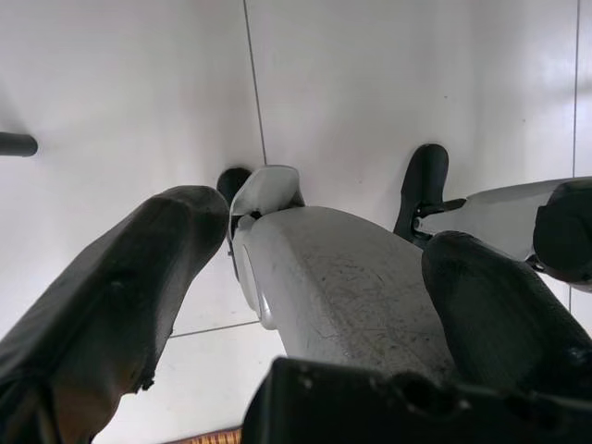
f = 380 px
Tell me how far into the scene the surface at (441, 274) sits, measured from the camera. Answer in mm. Roughly is fine. Number only. -> 91
dist the surface at (214, 128) to the surface at (375, 37) in mm? Roughly is fine. Number only. -> 282
I want to know how far the surface at (316, 239) is from the camera. Answer in mm. Roughly is fine. Number only. -> 164
camera to the surface at (493, 257) distance pls
Answer in mm. Roughly is fine. Number only. -> 80
Would the surface at (148, 57) be farther from the viewpoint than the surface at (515, 329)? -> Yes.
What distance separates the surface at (214, 128) from the camera in mm? Roughly is fine. Number only. -> 557
